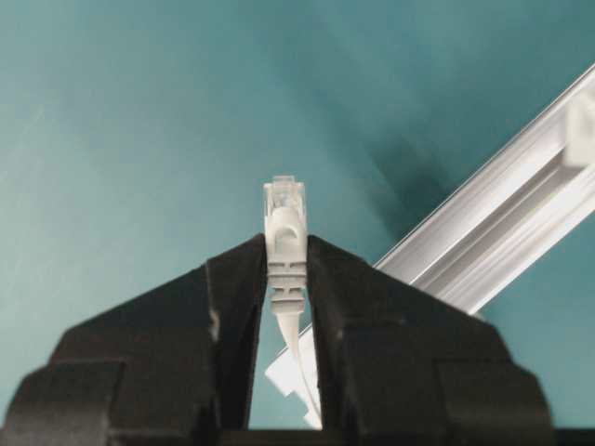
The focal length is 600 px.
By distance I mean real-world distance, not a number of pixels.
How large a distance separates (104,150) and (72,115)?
1.7 centimetres

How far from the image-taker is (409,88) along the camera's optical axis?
0.21 meters

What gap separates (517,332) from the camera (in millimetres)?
210

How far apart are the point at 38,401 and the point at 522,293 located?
0.18m

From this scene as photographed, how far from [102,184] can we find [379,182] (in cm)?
10.7

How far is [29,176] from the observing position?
24.0 cm

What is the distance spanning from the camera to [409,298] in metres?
0.10

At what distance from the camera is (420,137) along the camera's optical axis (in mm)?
210

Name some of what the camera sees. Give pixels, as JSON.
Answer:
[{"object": "cable", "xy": [297, 344]}, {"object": "white plug", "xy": [284, 209]}]

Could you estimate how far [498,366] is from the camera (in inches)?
3.03

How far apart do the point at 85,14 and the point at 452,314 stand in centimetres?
19.8

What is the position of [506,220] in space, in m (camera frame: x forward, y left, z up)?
(0.180, -0.063, 0.003)

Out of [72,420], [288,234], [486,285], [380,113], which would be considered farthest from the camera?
[380,113]

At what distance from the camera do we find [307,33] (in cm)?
21.7

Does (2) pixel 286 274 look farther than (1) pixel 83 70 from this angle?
No

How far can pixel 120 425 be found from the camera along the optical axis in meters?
0.07

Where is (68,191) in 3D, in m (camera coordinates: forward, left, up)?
(0.237, 0.089, 0.016)

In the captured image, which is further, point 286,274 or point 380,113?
point 380,113
